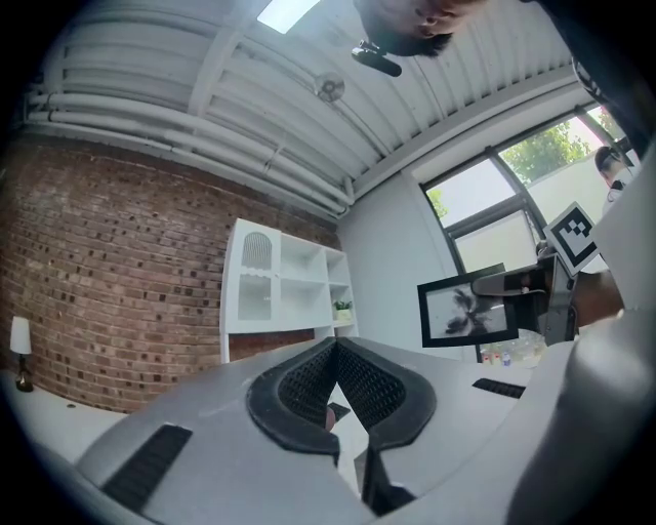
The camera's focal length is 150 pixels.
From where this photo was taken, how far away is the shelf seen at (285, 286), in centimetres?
113.6 cm
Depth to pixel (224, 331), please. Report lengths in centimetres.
61.4 cm
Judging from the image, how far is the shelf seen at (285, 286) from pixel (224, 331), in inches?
22.2 in
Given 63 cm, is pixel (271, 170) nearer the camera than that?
no
